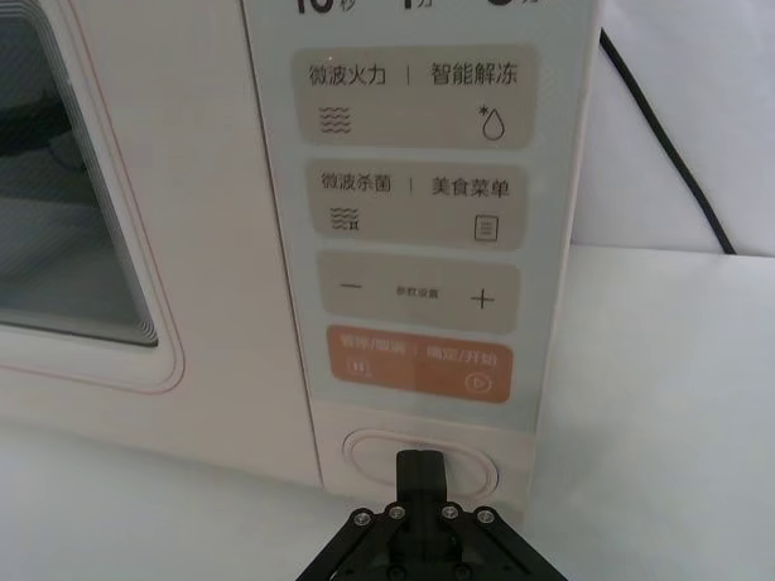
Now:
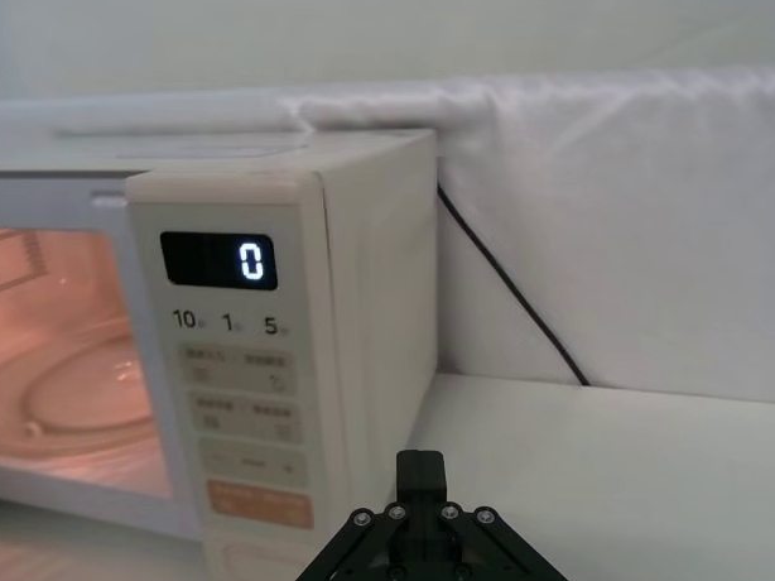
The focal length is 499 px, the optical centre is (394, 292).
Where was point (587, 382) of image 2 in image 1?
[732, 249]
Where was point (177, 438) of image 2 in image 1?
[280, 257]
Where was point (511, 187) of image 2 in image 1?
out of view
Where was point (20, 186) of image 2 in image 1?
out of view
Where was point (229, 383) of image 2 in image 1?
[390, 134]
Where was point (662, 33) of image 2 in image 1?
out of view
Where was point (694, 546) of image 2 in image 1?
out of view
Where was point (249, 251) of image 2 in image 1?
out of view
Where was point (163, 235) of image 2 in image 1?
out of view
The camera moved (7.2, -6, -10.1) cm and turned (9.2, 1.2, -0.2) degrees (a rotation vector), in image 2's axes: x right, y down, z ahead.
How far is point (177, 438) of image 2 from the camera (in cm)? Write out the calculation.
Same point in image 1: (280, 257)
Lens distortion: small
Without the rotation = (280, 257) rotated by (-9.2, -1.2, 0.2) degrees = (269, 337)
Parallax in y = 337 − 438 = -101 px
Pixels from centre = 337 − 292 = 45 px
Depth = (focal length × move down − pixels from centre × move ahead) / parallax = (499 × (-6) − 45 × (-10.1)) / (-101) = (-2994 − (-454.5)) / (-101) = -2539.5 / (-101) = 25.1 cm
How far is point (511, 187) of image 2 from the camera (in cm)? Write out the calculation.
Same point in image 1: out of view, so can't triangulate
Depth ≈ 45.2 cm
